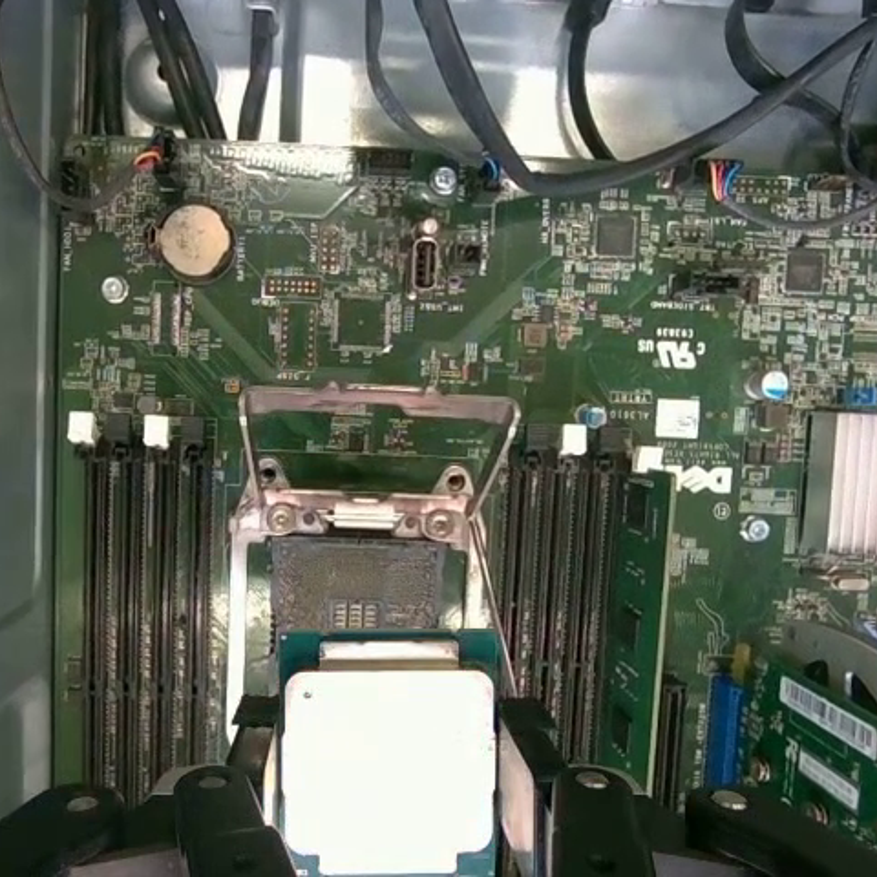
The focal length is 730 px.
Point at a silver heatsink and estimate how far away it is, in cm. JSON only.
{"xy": [870, 461], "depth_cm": 20.7}
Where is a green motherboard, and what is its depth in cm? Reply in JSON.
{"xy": [634, 309], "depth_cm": 21.7}
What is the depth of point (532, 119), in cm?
22.5
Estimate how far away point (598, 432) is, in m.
0.203
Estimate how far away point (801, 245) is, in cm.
21.6
